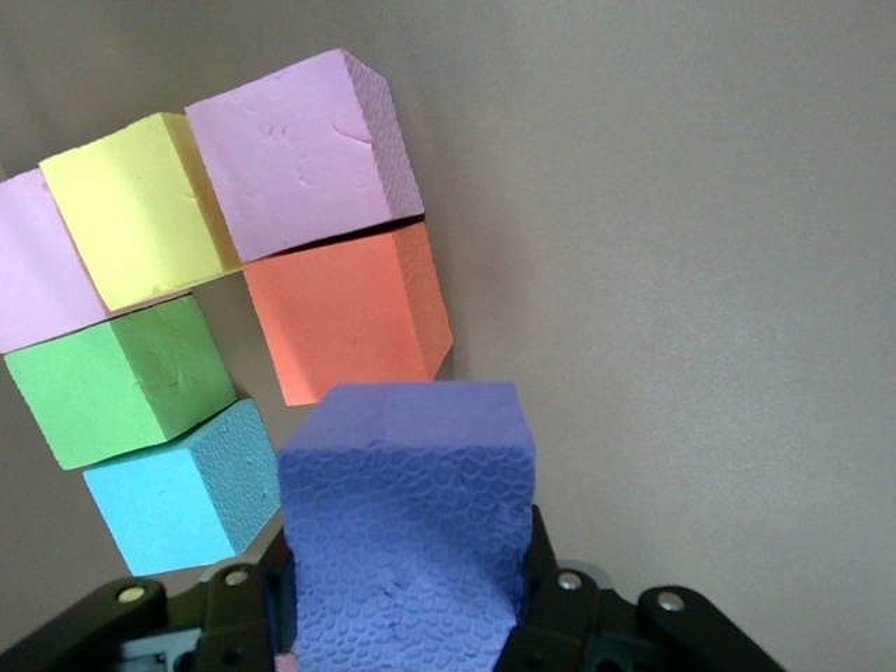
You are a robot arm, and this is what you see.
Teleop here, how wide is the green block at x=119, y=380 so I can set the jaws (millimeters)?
57 millimeters

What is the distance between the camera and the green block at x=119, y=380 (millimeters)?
230 millimeters

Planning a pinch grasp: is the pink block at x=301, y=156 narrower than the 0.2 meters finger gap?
yes

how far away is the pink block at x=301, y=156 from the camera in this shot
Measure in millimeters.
191 millimeters

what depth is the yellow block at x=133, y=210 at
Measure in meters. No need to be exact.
0.21 meters

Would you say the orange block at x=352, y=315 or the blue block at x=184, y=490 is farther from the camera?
the blue block

